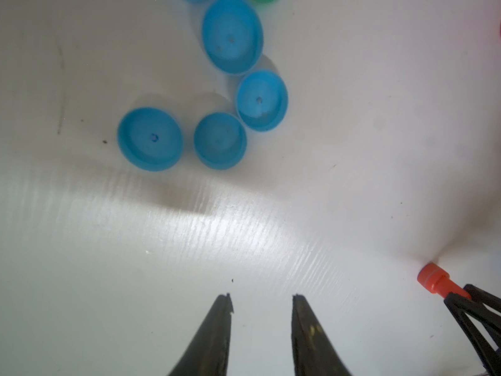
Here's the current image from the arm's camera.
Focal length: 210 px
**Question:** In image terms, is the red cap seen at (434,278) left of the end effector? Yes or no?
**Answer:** no

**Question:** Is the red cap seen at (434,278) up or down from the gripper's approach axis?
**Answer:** down

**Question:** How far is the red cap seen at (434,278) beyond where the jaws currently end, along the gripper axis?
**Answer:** 9.2 cm

